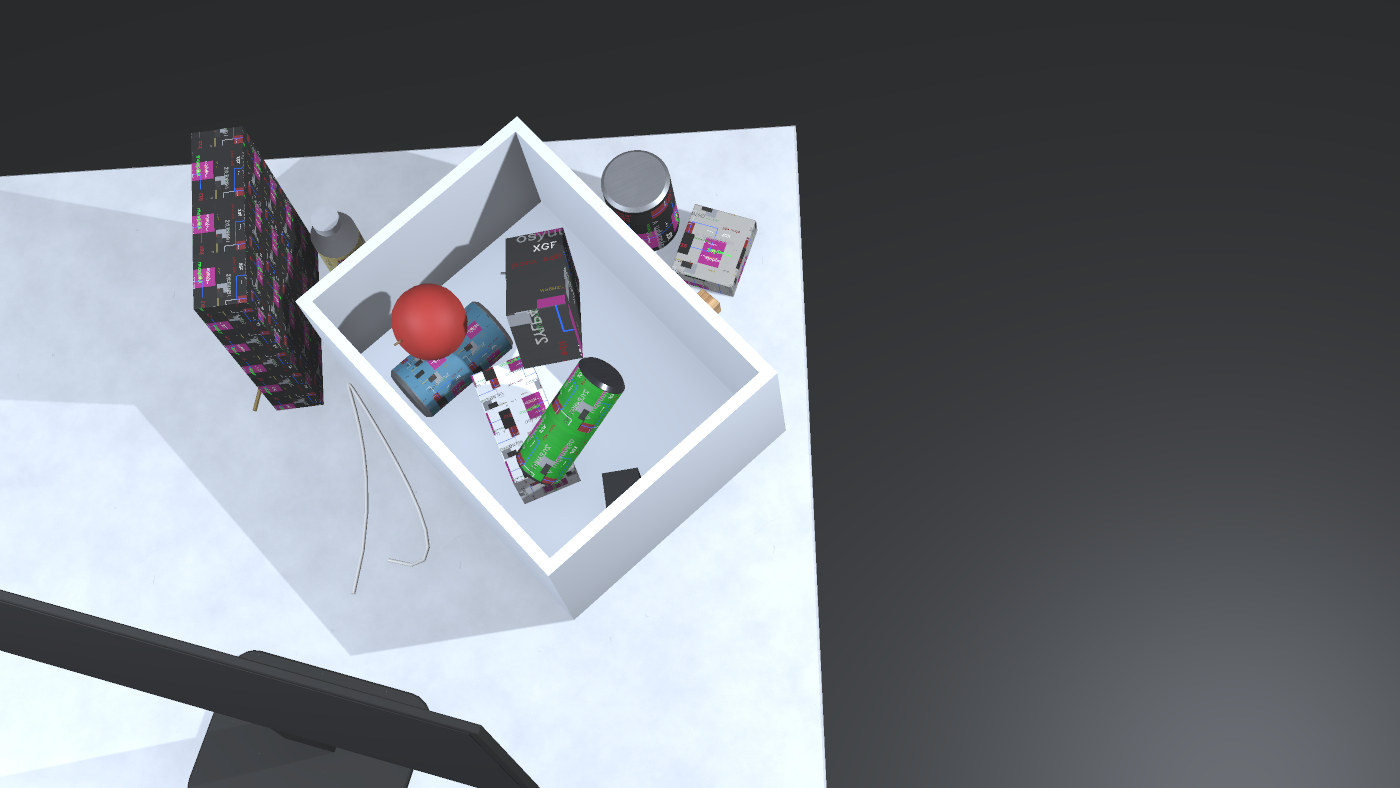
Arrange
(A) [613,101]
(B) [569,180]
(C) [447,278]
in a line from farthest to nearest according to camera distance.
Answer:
(A) [613,101]
(C) [447,278]
(B) [569,180]

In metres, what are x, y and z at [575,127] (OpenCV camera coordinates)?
(-0.185, -0.396, 3.058)

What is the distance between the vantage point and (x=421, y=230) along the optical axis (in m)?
2.151

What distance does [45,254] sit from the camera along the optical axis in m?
2.334

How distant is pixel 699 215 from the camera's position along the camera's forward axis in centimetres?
224.8

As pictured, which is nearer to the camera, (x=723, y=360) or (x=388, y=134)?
(x=723, y=360)

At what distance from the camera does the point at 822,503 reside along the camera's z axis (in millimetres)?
2819

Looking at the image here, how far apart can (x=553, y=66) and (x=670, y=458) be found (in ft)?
4.083

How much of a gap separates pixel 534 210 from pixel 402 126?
0.854m

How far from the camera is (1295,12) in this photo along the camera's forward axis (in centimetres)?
301.9

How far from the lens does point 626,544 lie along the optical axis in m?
2.072

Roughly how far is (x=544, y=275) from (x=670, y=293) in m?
0.134

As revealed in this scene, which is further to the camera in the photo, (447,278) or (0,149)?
(0,149)

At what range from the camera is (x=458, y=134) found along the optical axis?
3.071 m

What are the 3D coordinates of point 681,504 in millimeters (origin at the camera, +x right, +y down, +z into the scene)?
(-19, 113, 2107)

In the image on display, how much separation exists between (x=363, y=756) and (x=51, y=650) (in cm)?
35.1

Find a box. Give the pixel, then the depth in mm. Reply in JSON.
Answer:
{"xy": [714, 249], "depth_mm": 2232}

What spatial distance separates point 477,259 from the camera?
2280 mm
